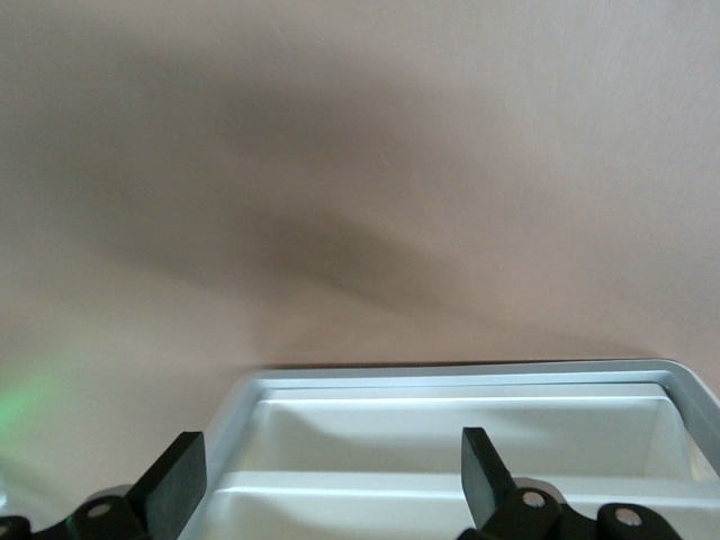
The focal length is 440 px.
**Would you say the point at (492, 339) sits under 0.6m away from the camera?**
yep

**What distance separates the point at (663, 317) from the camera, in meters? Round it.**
The point at (663, 317) sits about 0.25m away.

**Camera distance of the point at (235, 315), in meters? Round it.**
The depth is 0.30m.

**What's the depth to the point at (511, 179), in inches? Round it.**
Roughly 9in.

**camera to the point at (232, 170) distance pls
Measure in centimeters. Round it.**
About 25cm from the camera.

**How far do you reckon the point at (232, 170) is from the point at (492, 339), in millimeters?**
roughly 190mm

